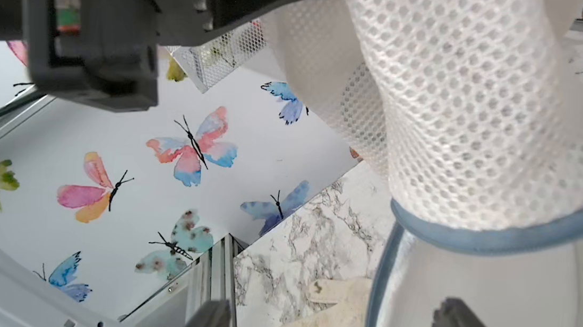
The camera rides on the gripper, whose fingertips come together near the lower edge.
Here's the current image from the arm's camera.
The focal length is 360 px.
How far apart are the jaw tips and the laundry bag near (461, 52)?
0.07 metres.
